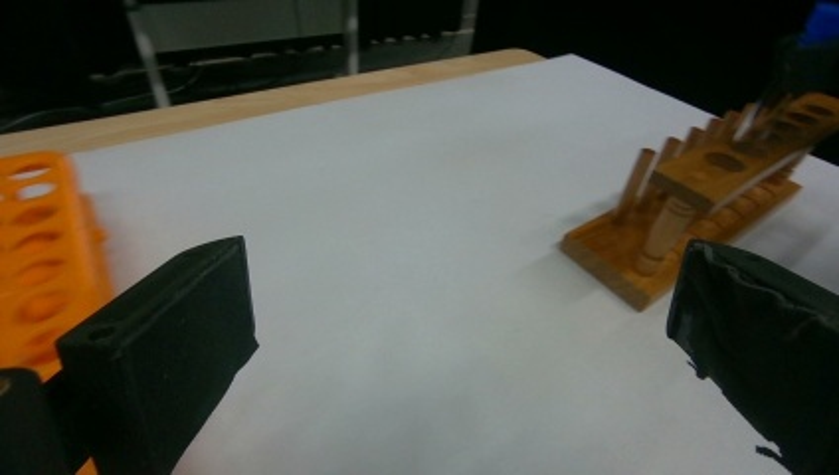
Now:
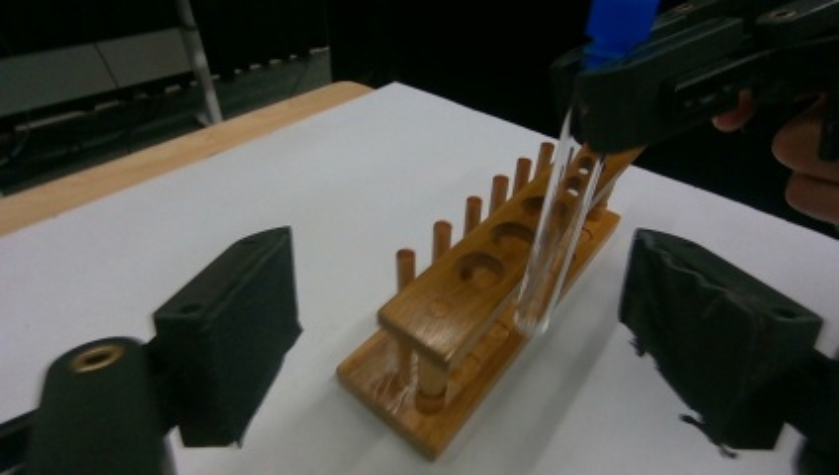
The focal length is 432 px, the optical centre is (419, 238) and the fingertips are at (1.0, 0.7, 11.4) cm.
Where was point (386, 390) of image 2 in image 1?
[607, 255]
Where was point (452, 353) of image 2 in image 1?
[718, 199]
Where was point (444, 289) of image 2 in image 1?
[700, 167]
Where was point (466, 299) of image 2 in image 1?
[720, 175]
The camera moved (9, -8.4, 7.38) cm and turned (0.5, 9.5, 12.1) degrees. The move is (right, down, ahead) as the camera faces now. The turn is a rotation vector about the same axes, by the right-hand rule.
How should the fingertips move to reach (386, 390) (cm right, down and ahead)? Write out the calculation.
Match in image 1: (607, 255)
Lens distortion: small
Without the rotation = (607, 255) rotated by (-0.5, -9.5, -12.1) degrees = (527, 227)
Shift in y = 227 - 390 = -163 px
Pixels from centre = 227 - 238 = -11 px
Depth = (focal length * move down - pixels from centre * move ahead) / shift = (432 * (-8.4) - (-11) * 7.38) / (-163) = (-3628.8 - (-81.18)) / (-163) = -3547.62 / (-163) = 21.8 cm
Right of the camera = (x - centre x) * depth / focal length = (386 - 419) * 21.8 / 432 = -1.7 cm
Down from the camera = (y - centre y) * depth / focal length = (390 - 238) * 21.8 / 432 = 7.7 cm
Offset = (right, down, depth) - fingertips = (-1.7, 7.7, 21.8) - (1.0, 0.7, 11.4) = (-2.7, 7.0, 10.4) cm
If I closed now, would that point be between the fingertips? no
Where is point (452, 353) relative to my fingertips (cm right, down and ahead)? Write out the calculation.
Match in image 1: (718, 199)
Lens distortion: small
Without the rotation = (718, 199) rotated by (-0.5, -9.5, -12.1) degrees = (610, 157)
Shift in y = 157 - 353 = -196 px
Pixels from centre = 157 - 238 = -81 px
Depth = (focal length * move down - pixels from centre * move ahead) / shift = (432 * (-8.4) - (-81) * 7.38) / (-196) = (-3628.8 - (-597.78)) / (-196) = -3031.02 / (-196) = 15.5 cm
Right of the camera = (x - centre x) * depth / focal length = (452 - 419) * 15.5 / 432 = 1.2 cm
Down from the camera = (y - centre y) * depth / focal length = (353 - 238) * 15.5 / 432 = 4.1 cm
Offset = (right, down, depth) - fingertips = (1.2, 4.1, 15.5) - (1.0, 0.7, 11.4) = (0.2, 3.4, 4.1) cm
If I closed now, would that point be between the fingertips? no
